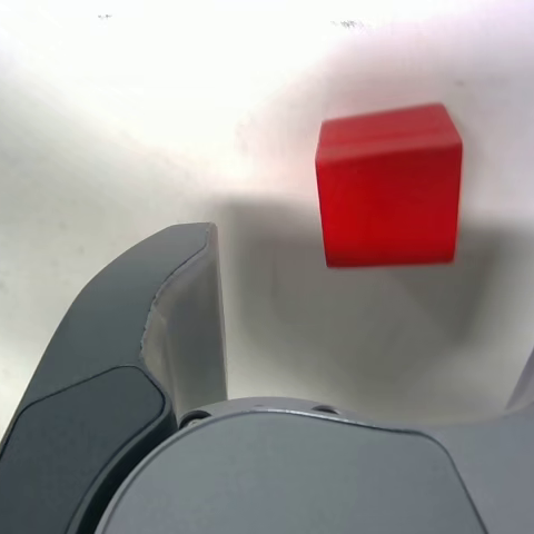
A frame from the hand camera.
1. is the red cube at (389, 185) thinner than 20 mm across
no
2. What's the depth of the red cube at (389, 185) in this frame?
13 cm
